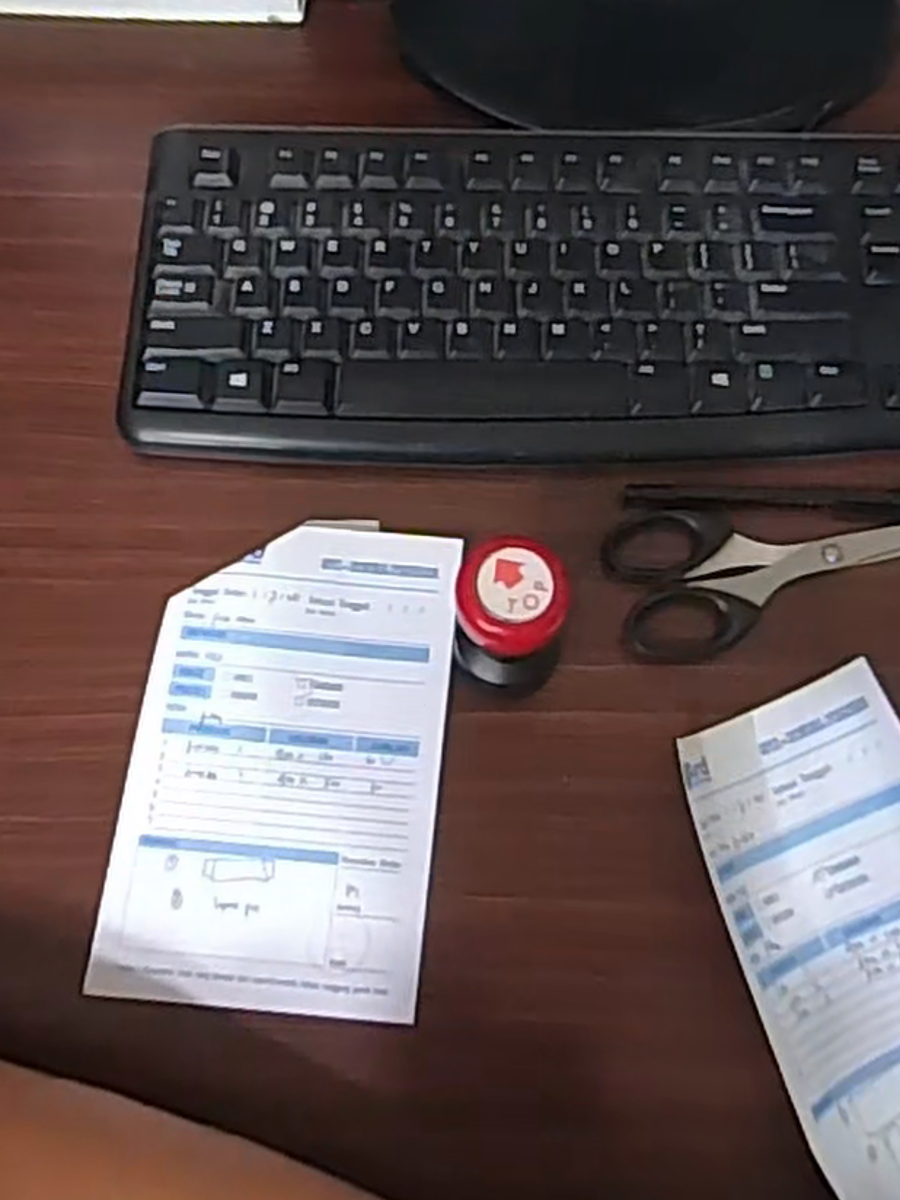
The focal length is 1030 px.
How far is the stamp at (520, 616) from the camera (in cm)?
34.2
